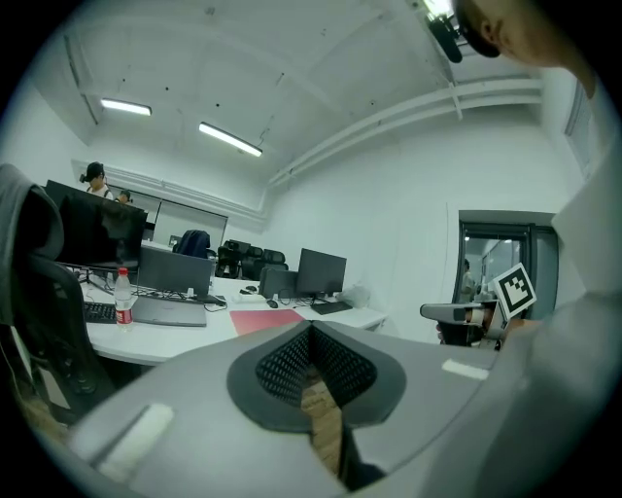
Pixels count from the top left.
Give me the depth of the spot at (207, 264).
Options: 1.3 m | 0.8 m | 2.0 m
Answer:
0.8 m
How far does the spot at (286, 140) lie from the point of view of this shot?
Options: 2.6 m | 4.2 m
Answer:
2.6 m
Give me the depth of the spot at (436, 215).
Options: 1.9 m | 3.2 m | 0.6 m | 1.1 m
Answer:
1.1 m
What is the depth value of the spot at (274, 199)?
Options: 3.9 m | 6.5 m | 2.4 m
Answer:
3.9 m
What is the distance between the camera and the spot at (214, 158)?
Options: 2.8 m | 6.2 m
Answer:
2.8 m
